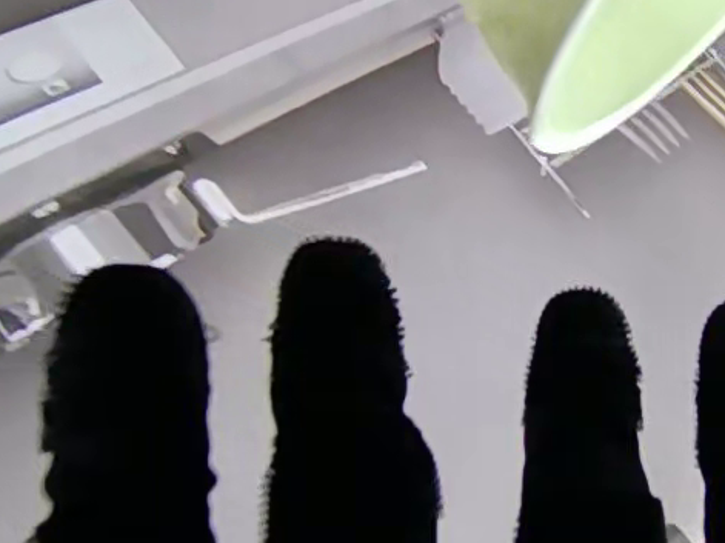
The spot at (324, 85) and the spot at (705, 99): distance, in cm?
29.3 cm
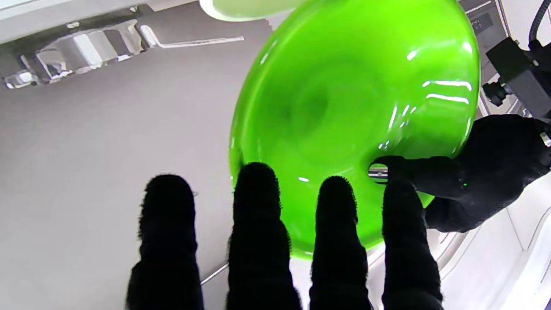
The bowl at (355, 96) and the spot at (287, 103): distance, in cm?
5.9 cm
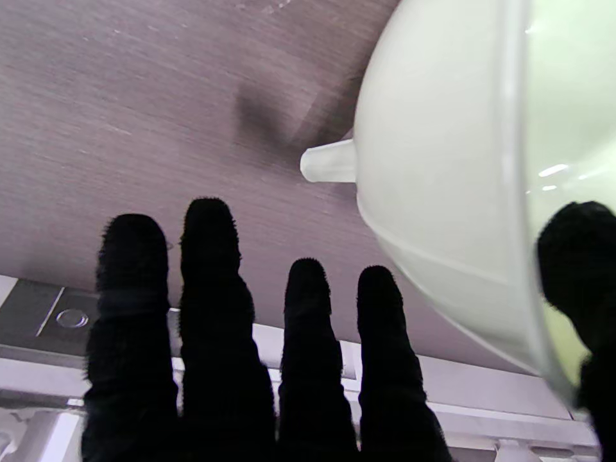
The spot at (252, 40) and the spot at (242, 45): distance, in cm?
0.4 cm
